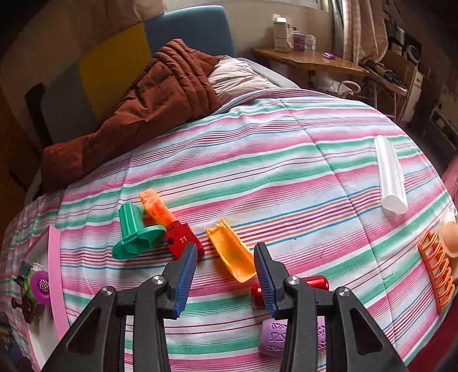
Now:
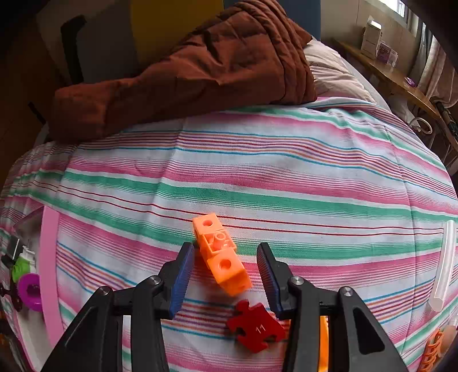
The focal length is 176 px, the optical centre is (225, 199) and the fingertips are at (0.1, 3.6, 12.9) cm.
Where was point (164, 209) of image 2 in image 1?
[125, 200]
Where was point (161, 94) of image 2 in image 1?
[114, 138]
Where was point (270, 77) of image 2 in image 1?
[177, 105]
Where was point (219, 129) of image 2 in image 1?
[153, 149]
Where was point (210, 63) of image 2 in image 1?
[140, 110]
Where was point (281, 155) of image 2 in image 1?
[190, 149]
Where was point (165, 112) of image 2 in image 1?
[119, 148]
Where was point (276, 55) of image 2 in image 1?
[180, 88]
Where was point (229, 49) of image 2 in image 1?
[151, 95]
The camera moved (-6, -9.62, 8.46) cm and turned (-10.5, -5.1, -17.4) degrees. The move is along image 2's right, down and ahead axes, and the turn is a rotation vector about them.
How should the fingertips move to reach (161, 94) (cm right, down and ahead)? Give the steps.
In image 1: (114, 138)
Lens distortion: too large to triangulate
Depth ~ 18.3 cm
Right of the camera ~ -8.1 cm
Down from the camera ~ -13.2 cm
From the fingertips = (right, down, depth) - fingertips = (-8.1, -13.2, 18.3) - (0.1, 3.6, 12.9) = (-8.2, -16.8, 5.4) cm
Would closing now pinch that exact spot? no
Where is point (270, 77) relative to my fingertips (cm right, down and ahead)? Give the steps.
In image 1: (177, 105)
Lens distortion: too large to triangulate
Depth ~ 18.8 cm
Right of the camera ~ 6.1 cm
Down from the camera ~ -16.2 cm
From the fingertips = (right, down, depth) - fingertips = (6.1, -16.2, 18.8) - (0.1, 3.6, 12.9) = (6.0, -19.8, 5.9) cm
Would closing now pinch that exact spot? no
